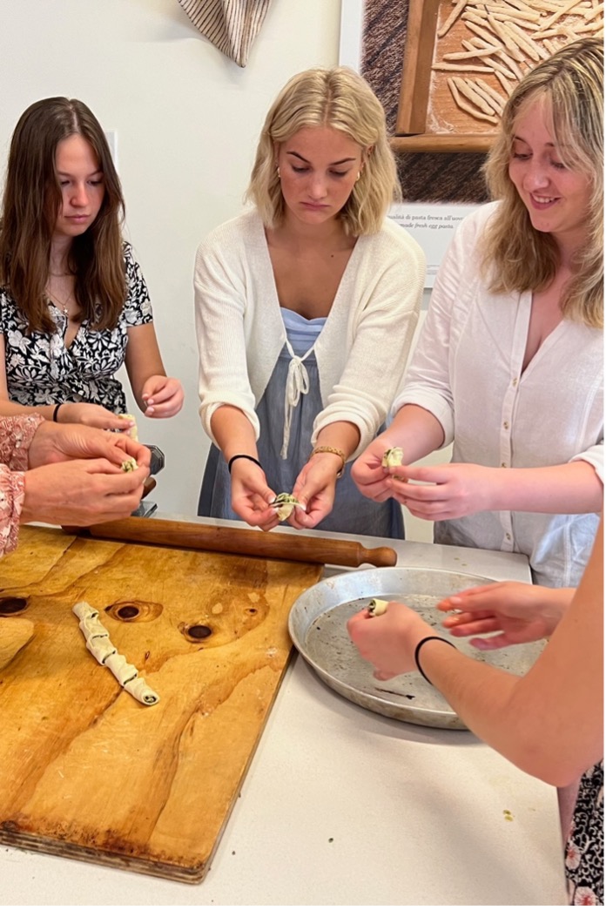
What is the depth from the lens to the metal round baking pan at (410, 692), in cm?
116.0
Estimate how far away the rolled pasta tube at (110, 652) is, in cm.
108.0
